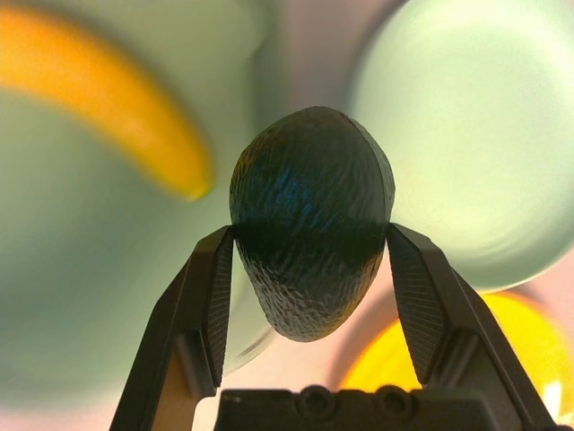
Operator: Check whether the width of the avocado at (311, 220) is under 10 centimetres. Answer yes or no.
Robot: Yes.
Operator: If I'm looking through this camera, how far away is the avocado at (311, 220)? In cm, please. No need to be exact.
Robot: 11 centimetres.
